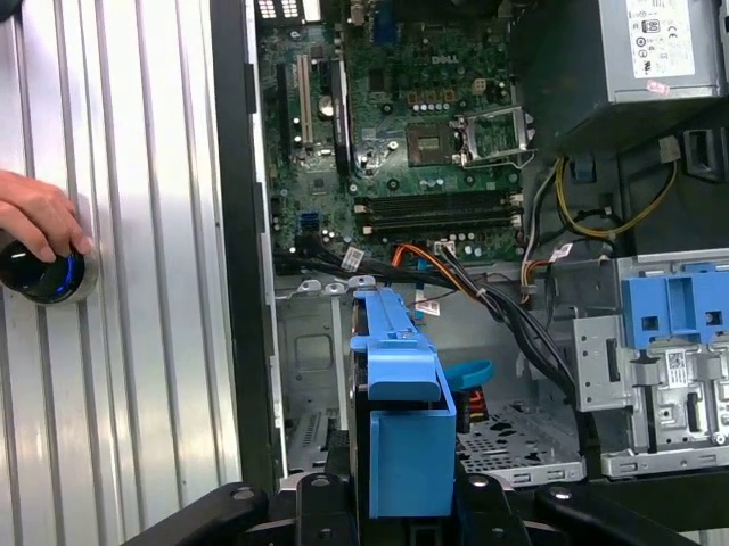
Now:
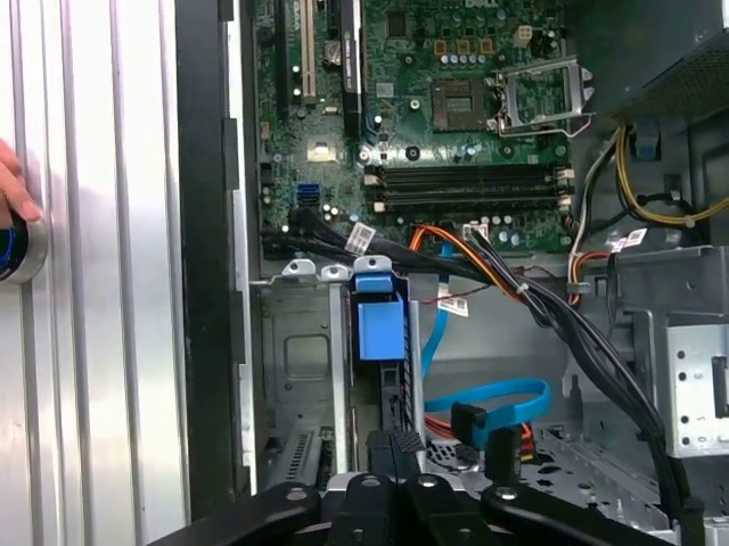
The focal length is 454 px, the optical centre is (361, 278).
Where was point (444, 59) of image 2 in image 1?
[416, 107]
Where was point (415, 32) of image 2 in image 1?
[391, 85]
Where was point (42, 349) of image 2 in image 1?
[97, 355]
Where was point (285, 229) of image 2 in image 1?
[292, 250]
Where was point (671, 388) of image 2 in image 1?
[578, 362]
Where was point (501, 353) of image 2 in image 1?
[471, 344]
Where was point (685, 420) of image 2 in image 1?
[588, 384]
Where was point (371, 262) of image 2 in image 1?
[361, 280]
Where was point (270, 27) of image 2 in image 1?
[274, 86]
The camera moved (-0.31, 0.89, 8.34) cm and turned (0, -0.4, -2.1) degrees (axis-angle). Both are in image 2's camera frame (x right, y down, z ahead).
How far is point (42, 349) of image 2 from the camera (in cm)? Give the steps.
In image 1: (97, 355)
Lens distortion: small
With the camera's turn undone = (97, 355) rotated by (0, 0.4, 2.1) degrees = (99, 345)
Parallax in x = 99 − 42 = 57 px
Pixels from centre = 99 − 361 = -262 px
Depth = (focal length × move right − pixels from centre × move ahead) / parallax = (454 × (-0.31) − (-262) × 8.34) / 57 = (-140.74 − (-2185.08)) / 57 = 2044.34 / 57 = 35.9 cm
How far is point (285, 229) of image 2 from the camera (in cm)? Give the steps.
In image 1: (292, 250)
Lens distortion: small
With the camera's turn undone = (292, 250) rotated by (0, 0.4, 2.1) degrees = (296, 248)
Parallax in y = 248 − 229 = 19 px
Pixels from centre = 248 − 278 = -30 px
Depth = (focal length × move down − pixels from centre × move ahead) / parallax = (454 × 0.89 − (-30) × 8.34) / 19 = (404.06 − (-250.2)) / 19 = 654.26 / 19 = 34.4 cm
